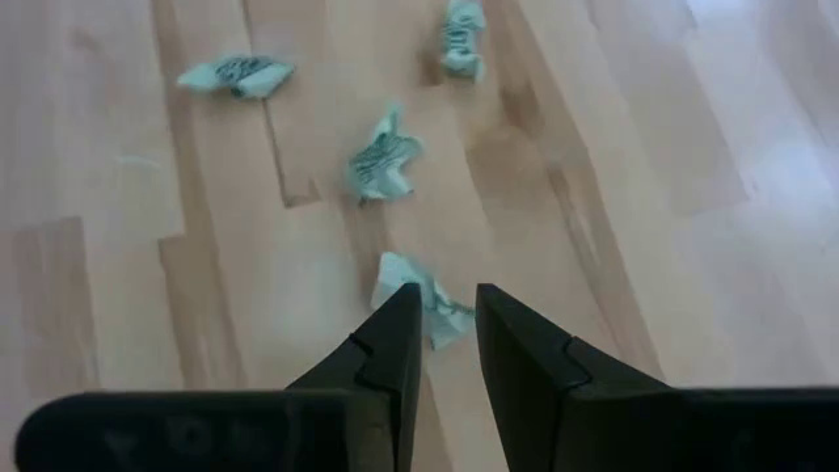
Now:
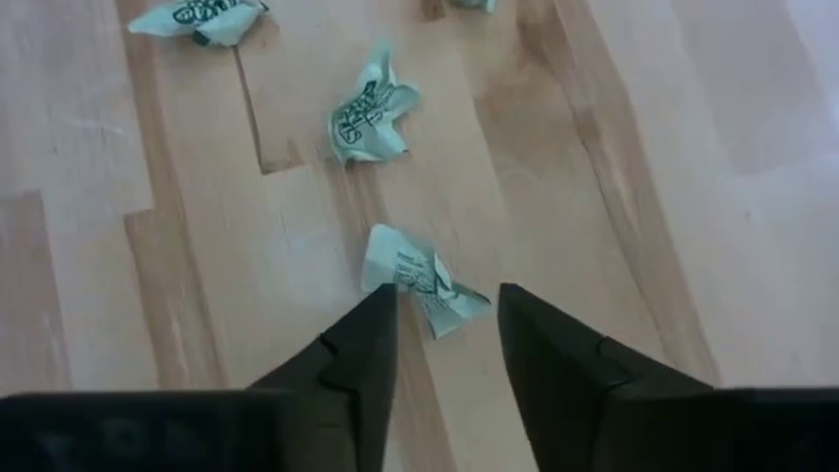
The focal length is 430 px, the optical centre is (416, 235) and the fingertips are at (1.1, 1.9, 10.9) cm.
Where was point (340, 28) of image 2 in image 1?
[355, 88]
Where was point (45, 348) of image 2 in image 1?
[77, 357]
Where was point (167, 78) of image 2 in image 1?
[203, 123]
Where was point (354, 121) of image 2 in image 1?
[369, 165]
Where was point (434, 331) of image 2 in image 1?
[433, 343]
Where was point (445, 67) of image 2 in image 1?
[441, 124]
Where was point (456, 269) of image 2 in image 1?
[451, 291]
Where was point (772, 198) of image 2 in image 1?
[701, 238]
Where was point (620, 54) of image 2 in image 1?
[582, 121]
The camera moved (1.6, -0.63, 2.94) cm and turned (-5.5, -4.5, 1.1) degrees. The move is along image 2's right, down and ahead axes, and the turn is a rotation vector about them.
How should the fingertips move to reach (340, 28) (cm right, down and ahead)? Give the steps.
Same point in image 1: (355, 88)
Lens distortion: small
Corrected for the turn = (355, 88) rotated by (5.5, 4.5, -1.1) degrees = (384, 43)
Shift in x = 384 − 340 = 44 px
Pixels from centre = 384 − 416 = -32 px
Depth = (focal length × move right − pixels from centre × move ahead) / shift = (430 × 1.6 − (-32) × 2.94) / 44 = (688 − (-94.08)) / 44 = 782.08 / 44 = 17.8 cm
Right of the camera = (x − centre x) × depth / focal length = (340 − 416) × 17.8 / 430 = -3.1 cm
Down from the camera = (y − centre y) × depth / focal length = (28 − 235) × 17.8 / 430 = -8.6 cm
Offset = (right, down, depth) − fingertips = (-3.1, -8.6, 17.8) − (1.1, 1.9, 10.9) = (-4.2, -10.5, 6.9) cm
Between the fingers? no
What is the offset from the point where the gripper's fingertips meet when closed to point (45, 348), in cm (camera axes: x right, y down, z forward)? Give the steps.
Same point in image 1: (77, 357)
Lens distortion: small
Corrected for the turn = (77, 357) rotated by (5.5, 4.5, -1.1) degrees = (137, 314)
Shift in x = 137 − 45 = 92 px
Pixels from centre = 137 − 416 = -279 px
Depth = (focal length × move right − pixels from centre × move ahead) / shift = (430 × 1.6 − (-279) × 2.94) / 92 = (688 − (-820.26)) / 92 = 1508.26 / 92 = 16.4 cm
Right of the camera ≈ -14.3 cm
Down from the camera ≈ 4.4 cm
Offset = (right, down, depth) − fingertips = (-14.3, 4.4, 16.4) − (1.1, 1.9, 10.9) = (-15.4, 2.5, 5.5) cm
Between the fingers? no
